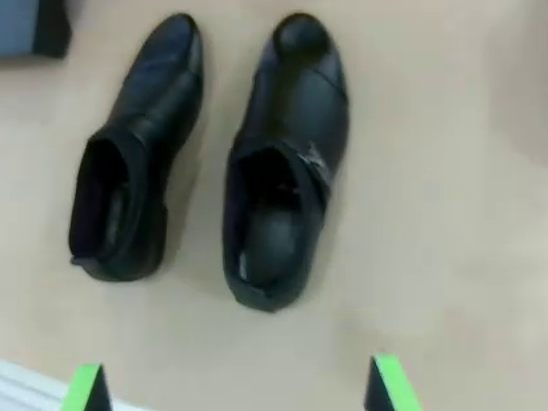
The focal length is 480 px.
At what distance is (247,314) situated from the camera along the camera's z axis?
434 millimetres

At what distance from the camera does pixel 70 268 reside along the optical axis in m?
0.475

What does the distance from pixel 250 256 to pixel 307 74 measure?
0.164 metres

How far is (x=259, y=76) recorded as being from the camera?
422 mm

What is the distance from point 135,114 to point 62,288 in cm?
21.2

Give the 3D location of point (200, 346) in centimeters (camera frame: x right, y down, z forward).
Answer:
(-6.8, 13.2, 43.8)

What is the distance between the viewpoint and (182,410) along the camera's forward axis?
433 mm

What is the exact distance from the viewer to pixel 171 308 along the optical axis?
449 mm

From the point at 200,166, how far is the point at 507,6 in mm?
354

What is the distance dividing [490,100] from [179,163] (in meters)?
0.306

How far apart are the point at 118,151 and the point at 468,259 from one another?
0.320m

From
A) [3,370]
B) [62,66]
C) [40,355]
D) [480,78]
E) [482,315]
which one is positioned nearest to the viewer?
[482,315]

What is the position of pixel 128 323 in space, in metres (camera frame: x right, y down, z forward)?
(-0.143, 0.117, 0.454)

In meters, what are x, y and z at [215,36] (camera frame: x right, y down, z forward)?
(-0.058, -0.175, 0.478)

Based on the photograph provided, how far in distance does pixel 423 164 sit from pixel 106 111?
0.327 meters

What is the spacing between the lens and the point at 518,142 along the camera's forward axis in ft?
1.346

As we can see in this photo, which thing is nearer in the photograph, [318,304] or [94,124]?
[318,304]

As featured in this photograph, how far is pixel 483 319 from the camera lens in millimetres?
395

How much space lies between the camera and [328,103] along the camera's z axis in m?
0.406

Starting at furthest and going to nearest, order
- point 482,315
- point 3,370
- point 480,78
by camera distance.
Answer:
1. point 3,370
2. point 480,78
3. point 482,315

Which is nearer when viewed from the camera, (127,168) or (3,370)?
(127,168)

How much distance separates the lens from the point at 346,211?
1.414ft
